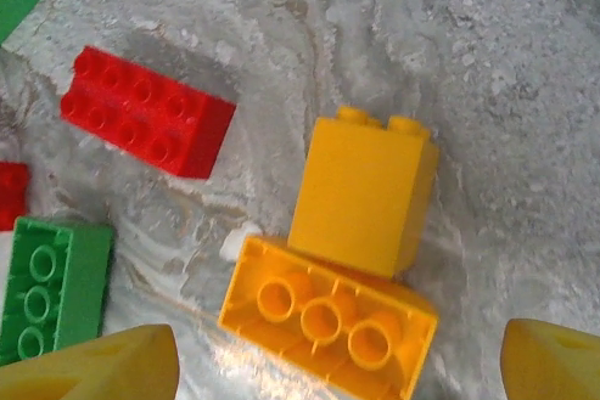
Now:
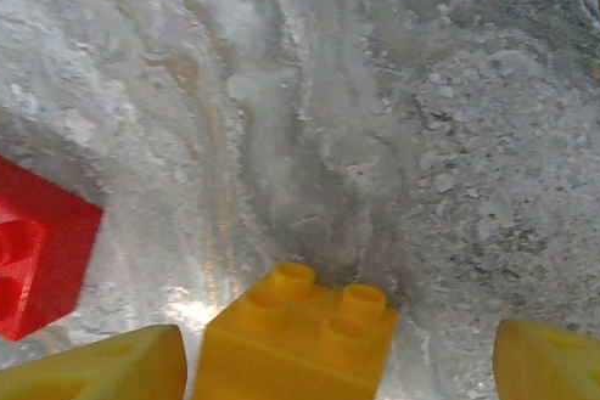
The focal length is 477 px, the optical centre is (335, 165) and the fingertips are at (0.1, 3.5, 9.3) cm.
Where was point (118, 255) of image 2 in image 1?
[244, 136]
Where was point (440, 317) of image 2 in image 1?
[468, 151]
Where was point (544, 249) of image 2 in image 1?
[537, 96]
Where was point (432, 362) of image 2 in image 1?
[464, 186]
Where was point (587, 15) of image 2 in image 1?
out of view
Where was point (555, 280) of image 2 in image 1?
[546, 116]
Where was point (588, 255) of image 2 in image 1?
[567, 97]
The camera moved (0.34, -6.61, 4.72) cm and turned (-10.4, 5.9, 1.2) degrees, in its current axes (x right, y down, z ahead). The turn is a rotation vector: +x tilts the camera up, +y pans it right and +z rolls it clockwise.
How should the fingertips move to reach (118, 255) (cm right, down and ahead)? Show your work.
In image 1: (244, 136)
Lens distortion: small
Corrected for the turn = (244, 136) rotated by (10.4, -5.9, -1.2) degrees = (187, 48)
Shift in y = 48 - 255 = -207 px
Pixels from centre = 48 - 165 = -117 px
Depth = (focal length × move down - pixels from centre × move ahead) / shift = (477 × (-6.61) - (-117) × 4.72) / (-207) = (-3152.97 - (-552.24)) / (-207) = -2600.73 / (-207) = 12.6 cm
Right of the camera = (x - centre x) × depth / focal length = (118 - 335) × 12.6 / 477 = -5.7 cm
Down from the camera = (y - centre y) × depth / focal length = (255 - 165) × 12.6 / 477 = 2.4 cm
From the fingertips = (right, down, depth) - fingertips = (-5.7, 2.4, 12.6) - (0.1, 3.5, 9.3) = (-5.8, -1.1, 3.3) cm
Between the fingers? no
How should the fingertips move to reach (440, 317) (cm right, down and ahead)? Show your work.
In image 1: (468, 151)
Lens distortion: small
Corrected for the turn = (468, 151) rotated by (10.4, -5.9, -1.2) degrees = (417, 62)
Shift in y = 62 - 317 = -255 px
Pixels from centre = 62 - 165 = -103 px
Depth = (focal length × move down - pixels from centre × move ahead) / shift = (477 × (-6.61) - (-103) × 4.72) / (-255) = (-3152.97 - (-486.16)) / (-255) = -2666.81 / (-255) = 10.5 cm
Right of the camera = (x - centre x) × depth / focal length = (440 - 335) × 10.5 / 477 = 2.3 cm
Down from the camera = (y - centre y) × depth / focal length = (317 - 165) × 10.5 / 477 = 3.3 cm
From the fingertips = (right, down, depth) - fingertips = (2.3, 3.3, 10.5) - (0.1, 3.5, 9.3) = (2.2, -0.2, 1.2) cm
Between the fingers? maybe
